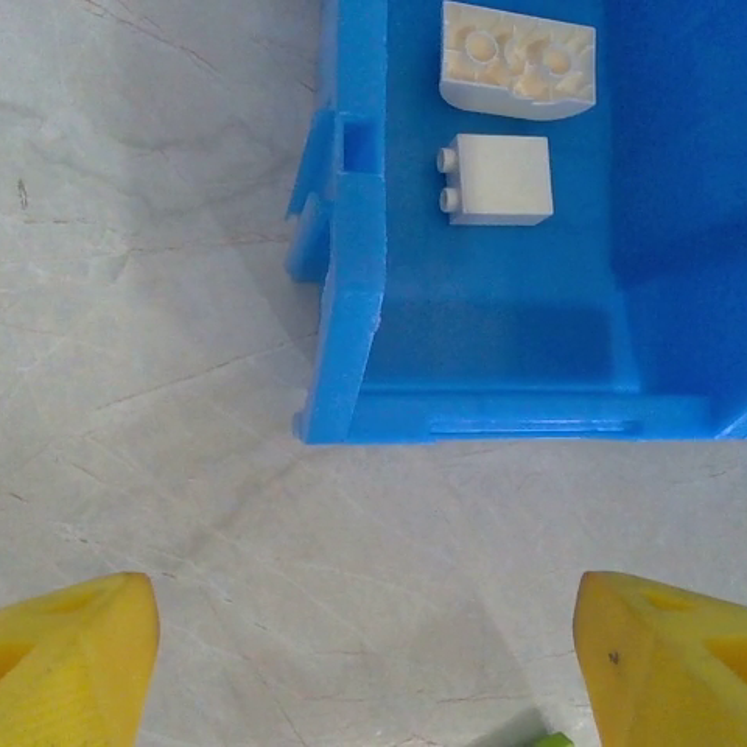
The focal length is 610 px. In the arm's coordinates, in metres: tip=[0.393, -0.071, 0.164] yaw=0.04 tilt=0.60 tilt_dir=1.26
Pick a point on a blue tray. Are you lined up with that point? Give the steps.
Blue tray: pixel (685, 302)
Going straight down, the gripper lands at: (275, 508)
Error right in the image ≈ 0.142 m
Error up in the image ≈ 0.074 m
Image right, in the arm's axes = (cos(yaw), sin(yaw)) = (cos(0.04), sin(0.04)) = (0.999, 0.040)
Image up, in the arm's axes = (-sin(yaw), cos(yaw)) = (-0.040, 0.999)
Move = error right × image right + error up × image up = 0.142 × (0.999, 0.040) + 0.074 × (-0.040, 0.999) = (0.139, 0.080) m
Target = tip + move = (0.393, -0.071) + (0.139, 0.080) = (0.532, 0.009) m
Length of the move = √(0.139² + 0.080²) = 0.160 m
Lined up (within 0.02 m)? 0.160 ≥ 0.02, so no
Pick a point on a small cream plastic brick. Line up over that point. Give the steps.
Small cream plastic brick: pixel (498, 178)
Going straight down, the gripper lands at: (275, 508)
Error right in the image ≈ 0.082 m
Error up in the image ≈ 0.126 m
Image right, in the arm's axes = (cos(yaw), sin(yaw)) = (cos(0.04), sin(0.04)) = (0.999, 0.040)
Image up, in the arm's axes = (-sin(yaw), cos(yaw)) = (-0.040, 0.999)
Move = error right × image right + error up × image up = 0.082 × (0.999, 0.040) + 0.126 × (-0.040, 0.999) = (0.077, 0.129) m
Target = tip + move = (0.393, -0.071) + (0.077, 0.129) = (0.470, 0.058) m
Length of the move = √(0.077² + 0.129²) = 0.150 m
Lined up before the move (within 0.02 m)? 0.150 ≥ 0.02, so no
